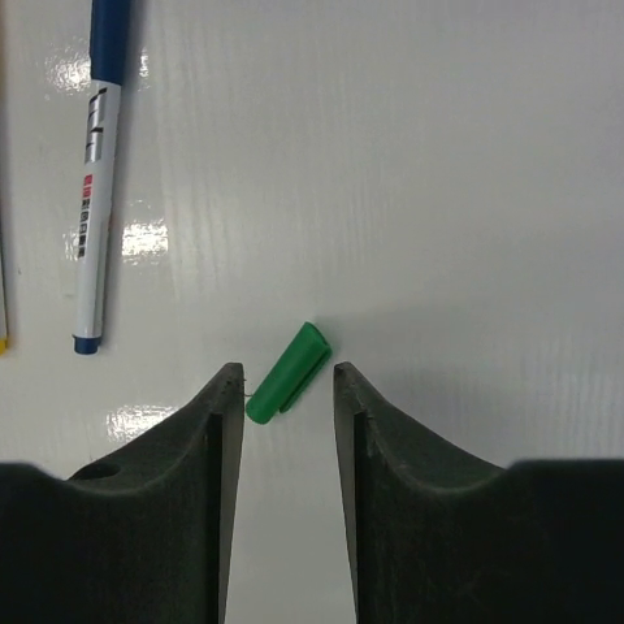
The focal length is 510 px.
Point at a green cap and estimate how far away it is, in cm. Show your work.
Position in the image: (307, 351)
Edge pixels: (274, 366), (305, 388)
Apparent size = √((305 - 274)² + (388 - 366)²) = 38 px
Physical size ≈ 1.4 cm
Distance from the camera = focal length · physical size / apparent size = 510 · 1.4 / 38 = 18.8 cm
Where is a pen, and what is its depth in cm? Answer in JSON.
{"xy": [99, 143], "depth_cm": 17.8}
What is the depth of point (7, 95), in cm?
18.8
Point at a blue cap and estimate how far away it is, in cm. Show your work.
Position in the image: (105, 48)
Edge pixels: (92, 40), (127, 43)
Apparent size = √((127 - 92)² + (43 - 40)²) = 35 px
Physical size ≈ 1.1 cm
Distance from the camera = focal length · physical size / apparent size = 510 · 1.1 / 35 = 16.0 cm
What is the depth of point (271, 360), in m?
0.19
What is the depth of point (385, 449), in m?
0.08
